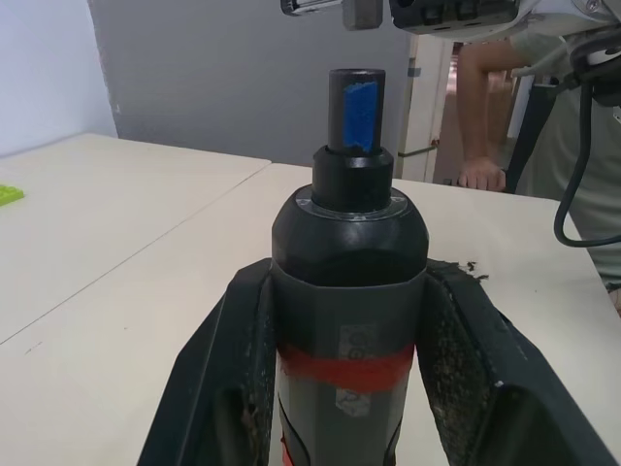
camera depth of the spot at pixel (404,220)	7.5 centimeters
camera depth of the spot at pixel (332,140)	7.4 centimeters
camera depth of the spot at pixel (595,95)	23.0 centimeters
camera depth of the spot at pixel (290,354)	8.4 centimeters
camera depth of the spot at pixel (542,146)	82.2 centimeters
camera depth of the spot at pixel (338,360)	7.8 centimeters
